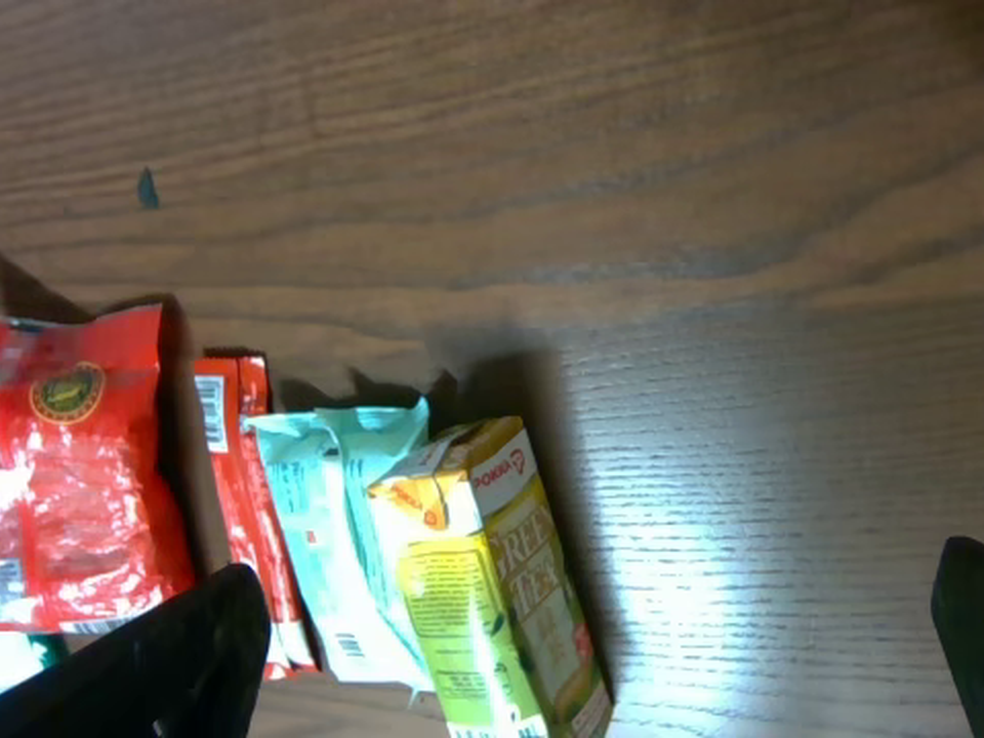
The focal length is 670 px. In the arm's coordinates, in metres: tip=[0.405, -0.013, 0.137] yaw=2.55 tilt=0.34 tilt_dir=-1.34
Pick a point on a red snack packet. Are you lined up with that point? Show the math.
Red snack packet: pixel (230, 380)
Going straight down, the gripper lands at: (690, 386)
Offset right in the image ~ -0.192 m
Offset up in the image ~ -0.010 m
Image right, in the arm's axes = (cos(yaw), sin(yaw)) = (cos(2.55), sin(2.55)) = (-0.830, 0.558)
Image up, in the arm's axes = (-sin(yaw), cos(yaw)) = (-0.558, -0.830)
Move = offset right * image right + offset up * image up = -0.192 * (-0.830, 0.558) + (-0.010) * (-0.558, -0.830) = (0.165, -0.099) m
Target = tip + move = (0.405, -0.013) + (0.165, -0.099) = (0.570, -0.112) m
Distance to move = sqrt(0.165**2 + (-0.099)**2) = 0.192 m
Lined up (within 0.02 m)? 0.192 >= 0.02, so no
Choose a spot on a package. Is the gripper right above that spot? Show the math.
Package: pixel (458, 503)
Going straight down, the gripper lands at: (690, 386)
Offset right in the image ~ -0.065 m
Offset up in the image ~ -0.030 m
Image right, in the arm's axes = (cos(yaw), sin(yaw)) = (cos(2.55), sin(2.55)) = (-0.830, 0.558)
Image up, in the arm's axes = (-sin(yaw), cos(yaw)) = (-0.558, -0.830)
Move = offset right * image right + offset up * image up = -0.065 * (-0.830, 0.558) + (-0.030) * (-0.558, -0.830) = (0.071, -0.011) m
Target = tip + move = (0.405, -0.013) + (0.071, -0.011) = (0.476, -0.024) m
Distance to move = sqrt(0.071**2 + (-0.011)**2) = 0.072 m
Lined up (within 0.02 m)? 0.072 >= 0.02, so no
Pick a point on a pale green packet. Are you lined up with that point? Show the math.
Pale green packet: pixel (331, 449)
Going straight down, the gripper lands at: (690, 386)
Offset right in the image ~ -0.132 m
Offset up in the image ~ -0.030 m
Image right, in the arm's axes = (cos(yaw), sin(yaw)) = (cos(2.55), sin(2.55)) = (-0.830, 0.558)
Image up, in the arm's axes = (-sin(yaw), cos(yaw)) = (-0.558, -0.830)
Move = offset right * image right + offset up * image up = -0.132 * (-0.830, 0.558) + (-0.030) * (-0.558, -0.830) = (0.126, -0.049) m
Target = tip + move = (0.405, -0.013) + (0.126, -0.049) = (0.531, -0.062) m
Distance to move = sqrt(0.126**2 + (-0.049)**2) = 0.135 m
Lined up (within 0.02 m)? 0.135 >= 0.02, so no
